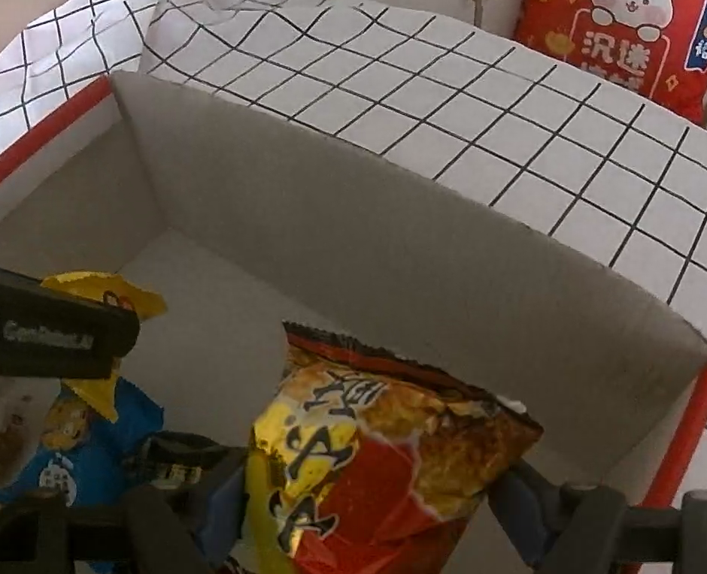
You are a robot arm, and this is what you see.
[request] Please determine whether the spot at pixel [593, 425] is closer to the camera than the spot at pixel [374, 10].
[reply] Yes.
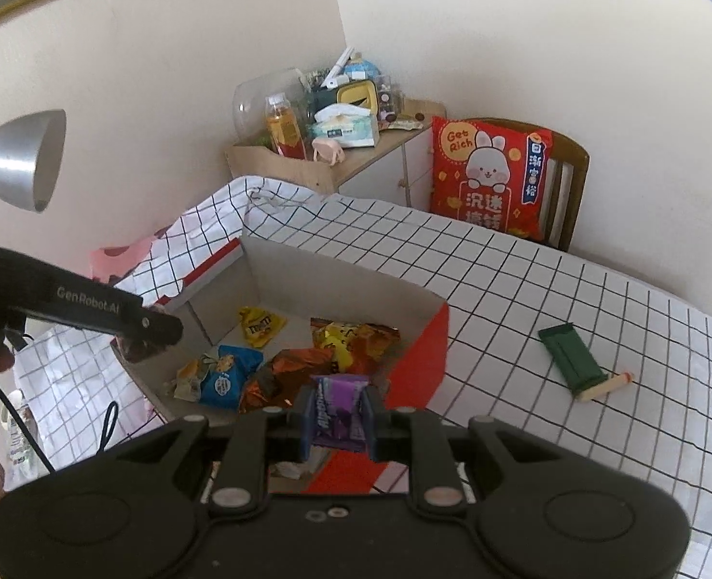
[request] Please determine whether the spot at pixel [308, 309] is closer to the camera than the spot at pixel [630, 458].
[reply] No.
